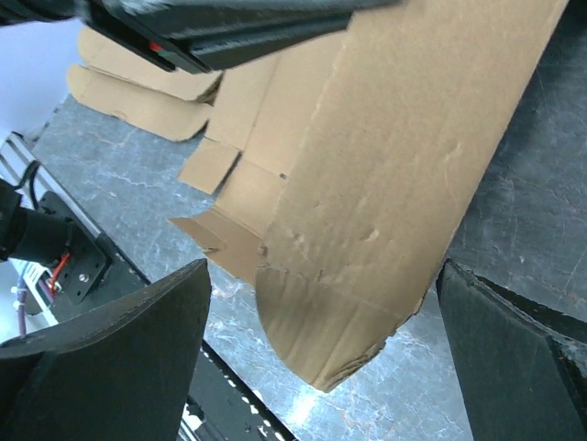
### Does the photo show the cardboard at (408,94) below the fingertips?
no

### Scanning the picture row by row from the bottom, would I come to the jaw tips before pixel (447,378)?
no

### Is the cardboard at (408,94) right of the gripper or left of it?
right

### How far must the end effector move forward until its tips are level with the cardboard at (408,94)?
0.031 meters

